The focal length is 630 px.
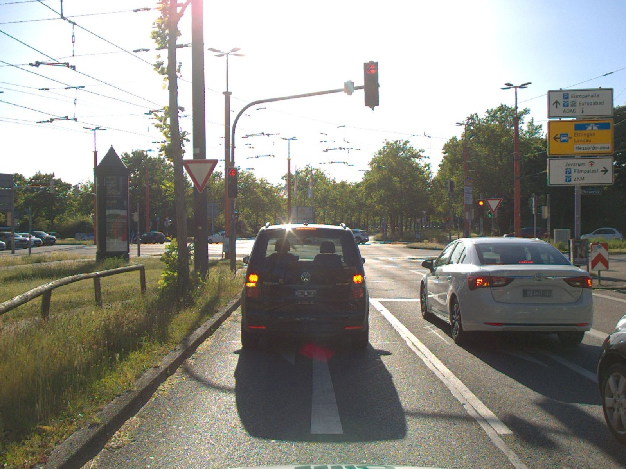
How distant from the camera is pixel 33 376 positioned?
17.9ft

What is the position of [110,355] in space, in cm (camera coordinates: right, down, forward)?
(-219, 124, 683)

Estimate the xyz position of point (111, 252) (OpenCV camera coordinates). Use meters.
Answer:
(-9.48, 0.82, 29.67)

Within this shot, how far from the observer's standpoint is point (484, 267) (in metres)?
8.49

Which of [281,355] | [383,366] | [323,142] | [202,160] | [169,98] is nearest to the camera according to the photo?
[383,366]

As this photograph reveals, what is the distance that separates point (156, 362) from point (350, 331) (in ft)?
8.10

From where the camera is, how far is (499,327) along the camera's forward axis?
26.8 feet

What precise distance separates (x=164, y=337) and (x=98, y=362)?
5.72 feet

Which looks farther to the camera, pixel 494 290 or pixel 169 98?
pixel 169 98

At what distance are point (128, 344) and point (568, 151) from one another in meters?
19.1

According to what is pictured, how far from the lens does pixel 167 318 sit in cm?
971

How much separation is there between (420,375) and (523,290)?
1977mm

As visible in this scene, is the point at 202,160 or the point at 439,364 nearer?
the point at 439,364

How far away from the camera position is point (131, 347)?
7.43m

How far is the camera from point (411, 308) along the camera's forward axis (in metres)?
13.2

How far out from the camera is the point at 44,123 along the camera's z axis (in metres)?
22.1

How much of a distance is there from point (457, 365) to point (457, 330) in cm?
166

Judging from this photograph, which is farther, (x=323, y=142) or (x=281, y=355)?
(x=323, y=142)

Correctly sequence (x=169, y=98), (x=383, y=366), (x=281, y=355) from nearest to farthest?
(x=383, y=366) → (x=281, y=355) → (x=169, y=98)

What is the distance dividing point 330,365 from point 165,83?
723 cm

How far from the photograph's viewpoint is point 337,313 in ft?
26.0

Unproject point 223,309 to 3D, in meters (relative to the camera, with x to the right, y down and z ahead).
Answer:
(-1.61, 1.29, 11.37)

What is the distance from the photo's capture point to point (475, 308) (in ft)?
27.6
